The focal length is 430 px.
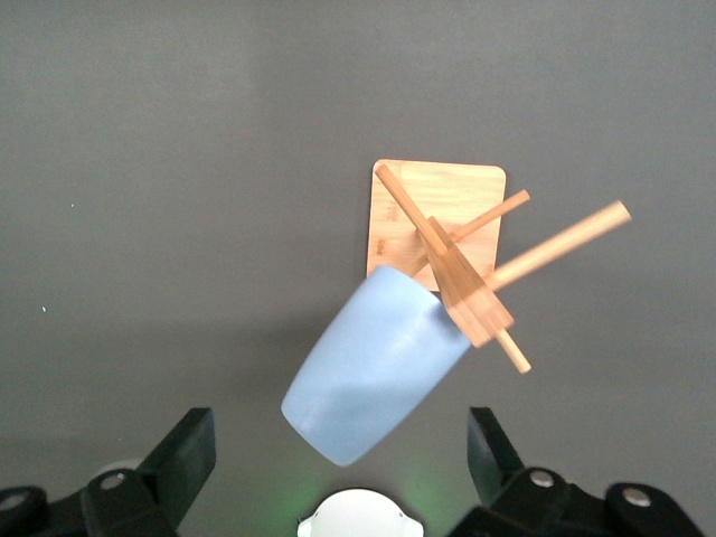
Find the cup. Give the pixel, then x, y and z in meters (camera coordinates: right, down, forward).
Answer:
(375, 364), at (0.008, 0.052, 0.240)

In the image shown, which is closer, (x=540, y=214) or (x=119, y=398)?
(x=540, y=214)

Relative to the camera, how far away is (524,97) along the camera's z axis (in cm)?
50.6

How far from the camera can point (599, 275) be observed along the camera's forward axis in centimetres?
54.9

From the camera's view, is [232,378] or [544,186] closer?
[544,186]

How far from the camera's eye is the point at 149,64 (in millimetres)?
524

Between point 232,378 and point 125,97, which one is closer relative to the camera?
point 125,97

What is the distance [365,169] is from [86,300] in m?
0.428

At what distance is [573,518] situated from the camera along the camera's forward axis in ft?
0.321

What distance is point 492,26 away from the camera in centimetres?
49.1

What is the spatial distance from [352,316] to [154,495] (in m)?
0.156

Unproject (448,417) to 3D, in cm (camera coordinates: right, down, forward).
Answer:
(12.2, 20.7, 60.7)

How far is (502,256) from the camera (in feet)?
1.808

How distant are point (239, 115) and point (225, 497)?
559mm

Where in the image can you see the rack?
(448, 224)

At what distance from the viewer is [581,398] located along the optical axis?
58.8 centimetres

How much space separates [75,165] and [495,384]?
0.628 meters

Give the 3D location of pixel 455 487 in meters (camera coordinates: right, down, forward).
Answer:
(0.139, 0.319, 0.632)

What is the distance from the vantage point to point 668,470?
604 mm
